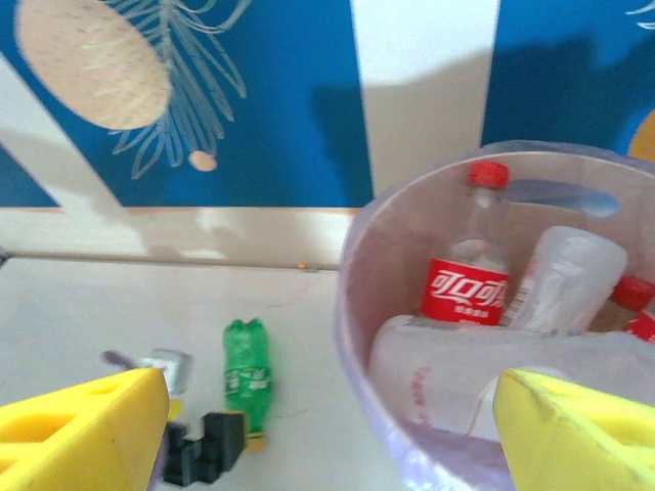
Is `depth(the green bottle located at <249, 391>) - depth(the cap located at <489, 174>)` negative or positive?
positive
A time-of-flight sensor at the camera times light round trips. Which gives the longer round trip: the cap located at <489, 174> or the green bottle located at <249, 391>?
the green bottle
Would the green bottle located at <249, 391> have to shift left in the image to move horizontally toward the cap located at <489, 174>?
no
Consider two statements: the green bottle located at <249, 391> is to the right of the cap located at <489, 174>, and the green bottle located at <249, 391> is to the left of the cap located at <489, 174>. Which statement holds, the first claim or the second claim?
the second claim
